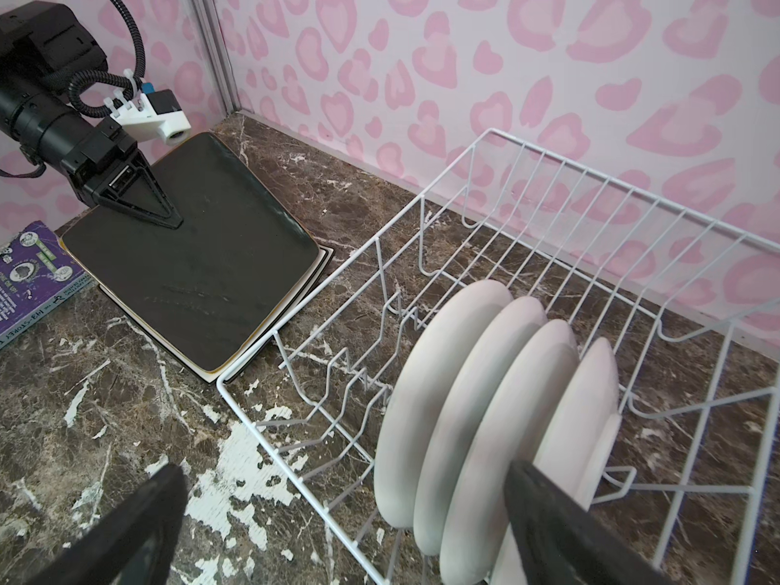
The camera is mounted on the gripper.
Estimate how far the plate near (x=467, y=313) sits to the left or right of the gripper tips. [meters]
right: 0.082 meters
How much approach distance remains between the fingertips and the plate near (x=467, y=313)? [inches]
4.6 inches
